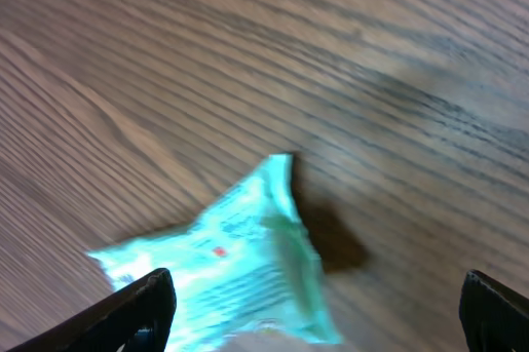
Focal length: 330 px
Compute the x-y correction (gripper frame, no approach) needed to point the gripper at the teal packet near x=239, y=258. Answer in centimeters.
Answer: Left 3.4 centimeters and down 2.7 centimeters.
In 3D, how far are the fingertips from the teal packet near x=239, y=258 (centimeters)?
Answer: 6.3 centimeters.
